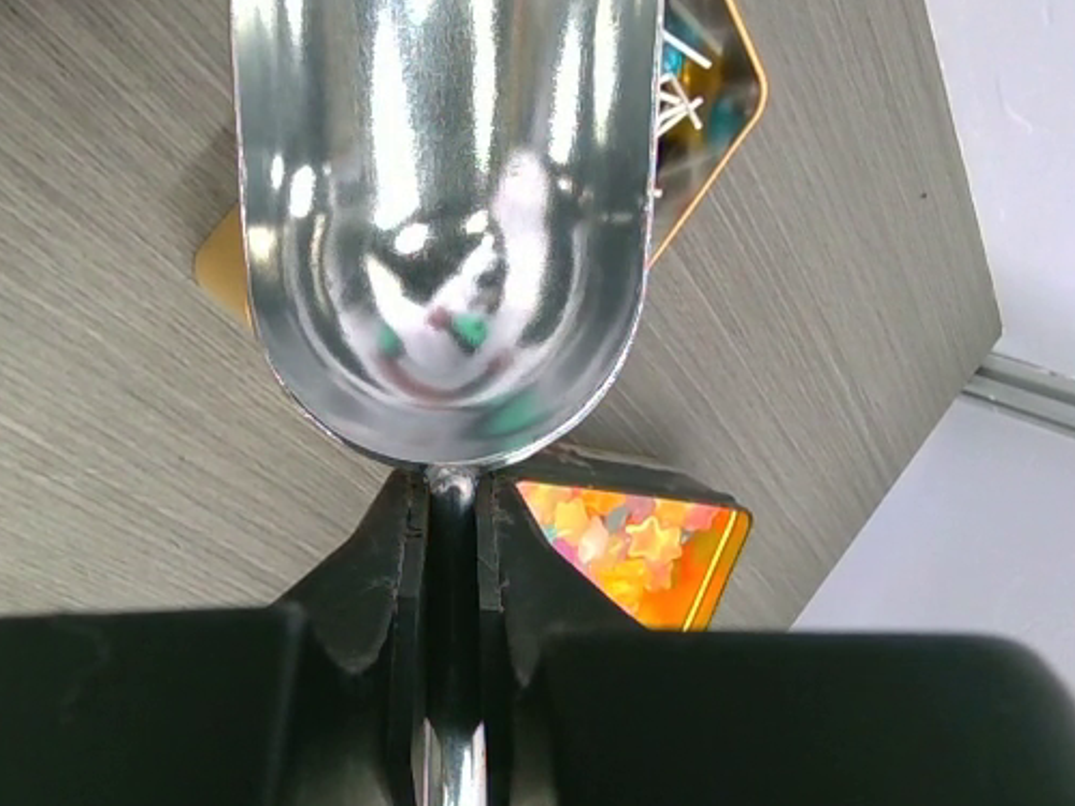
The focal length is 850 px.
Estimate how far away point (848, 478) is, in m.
0.554
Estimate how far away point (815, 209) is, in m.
0.435
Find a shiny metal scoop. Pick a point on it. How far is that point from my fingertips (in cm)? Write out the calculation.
Where the fingertips would meet: pixel (458, 492), depth ≈ 14.9 cm
Shiny metal scoop: pixel (450, 35), depth ≈ 11.3 cm
Forward = object depth - fingertip depth = 11.3 - 14.9 = -3.6 cm
Right of the fingertips ≈ 0.0 cm
Down from the fingertips ≈ -6.6 cm
Total distance = √(forward² + right² + down²) = √((-3.6)² + 0.0² + (-6.6)²) = 7.5 cm
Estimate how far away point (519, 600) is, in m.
0.086
